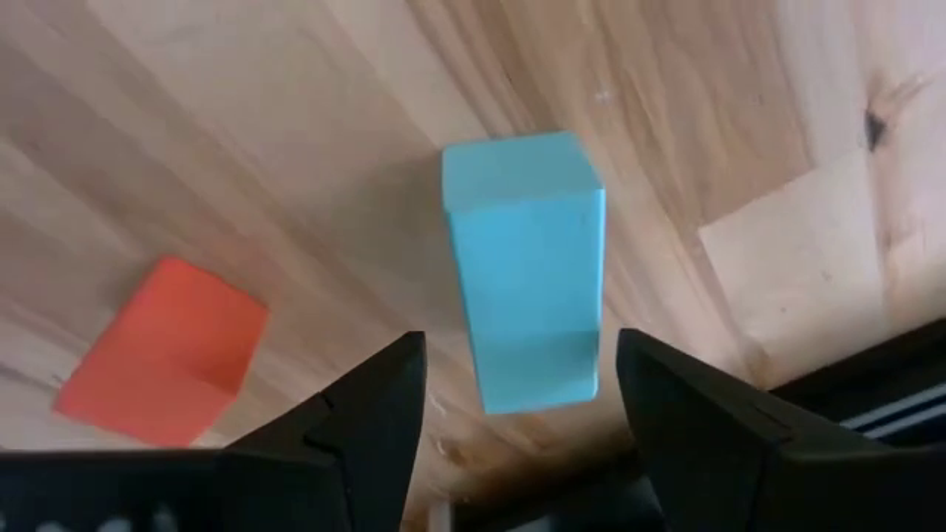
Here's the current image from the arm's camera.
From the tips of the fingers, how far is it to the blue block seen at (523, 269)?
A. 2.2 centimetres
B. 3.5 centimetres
A
